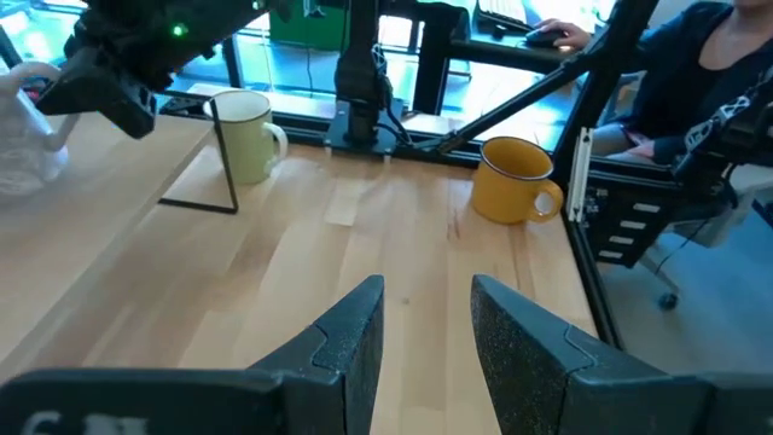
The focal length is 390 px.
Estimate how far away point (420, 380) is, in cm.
42.5
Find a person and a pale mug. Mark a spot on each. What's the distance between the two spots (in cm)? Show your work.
Person: pixel (713, 73), depth ≈ 113.9 cm
Pale mug: pixel (248, 133), depth ≈ 56.2 cm
Offset in the image plane ≈ 119.7 cm
Depth offset = 113.9 - 56.2 = 57.7 cm
Distance = sqrt(offset in the image plane^2 + depth offset^2) = sqrt(119.7^2 + 57.7^2) = 132.9 cm
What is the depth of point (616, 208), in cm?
73.5
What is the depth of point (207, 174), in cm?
64.4
